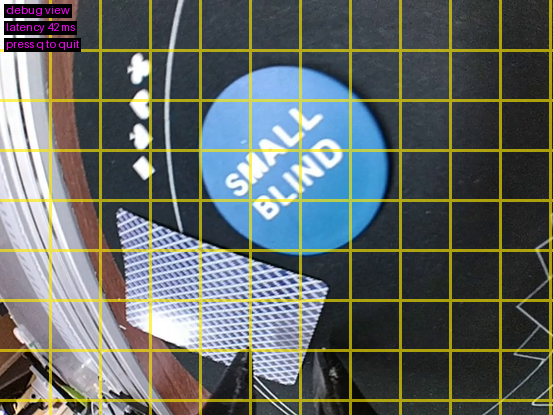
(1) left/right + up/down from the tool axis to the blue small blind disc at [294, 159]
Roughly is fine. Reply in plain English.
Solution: 0 centimeters to the right and 7 centimeters up to line up with the blue small blind disc at [294, 159].
